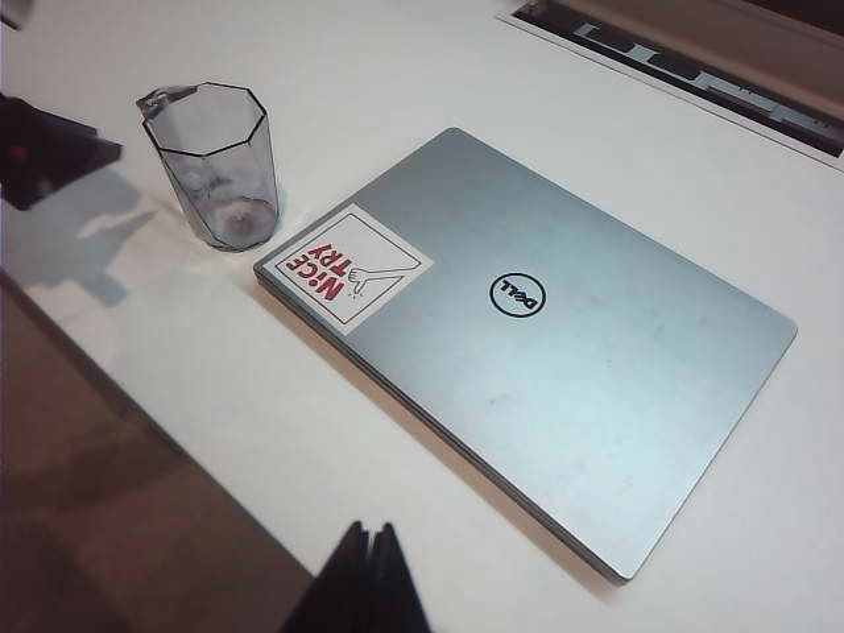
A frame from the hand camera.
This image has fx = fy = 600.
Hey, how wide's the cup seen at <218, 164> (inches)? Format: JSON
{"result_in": 2.9}

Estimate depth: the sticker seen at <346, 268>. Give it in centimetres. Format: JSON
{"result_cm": 44.2}

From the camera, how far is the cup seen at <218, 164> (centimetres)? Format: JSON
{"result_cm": 39.8}

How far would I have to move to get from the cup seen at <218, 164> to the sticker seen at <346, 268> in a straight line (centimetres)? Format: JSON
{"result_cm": 11.1}

